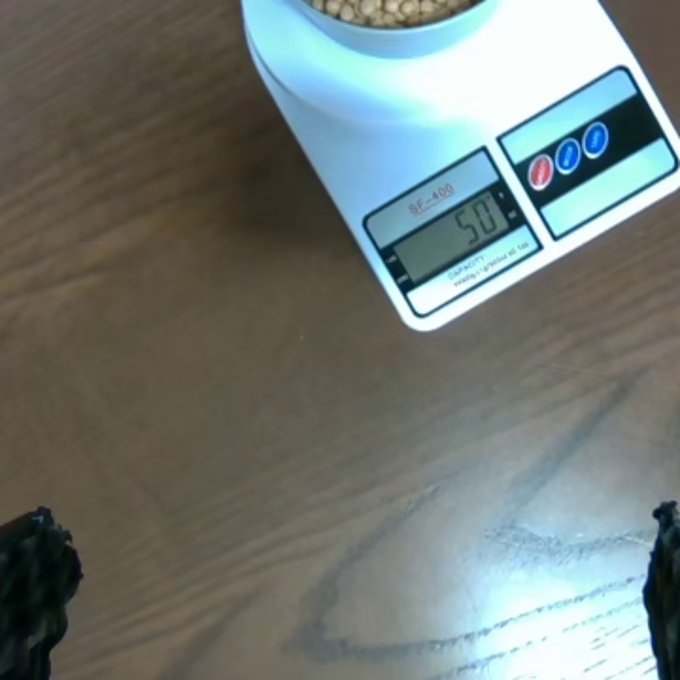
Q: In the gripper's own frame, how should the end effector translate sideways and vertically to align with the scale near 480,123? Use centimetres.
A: right: 5.3 cm and up: 3.8 cm
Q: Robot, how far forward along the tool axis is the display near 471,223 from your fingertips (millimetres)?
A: 209 mm
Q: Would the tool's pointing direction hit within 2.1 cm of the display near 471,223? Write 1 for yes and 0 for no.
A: 0
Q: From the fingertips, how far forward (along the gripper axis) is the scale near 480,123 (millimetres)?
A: 226 mm
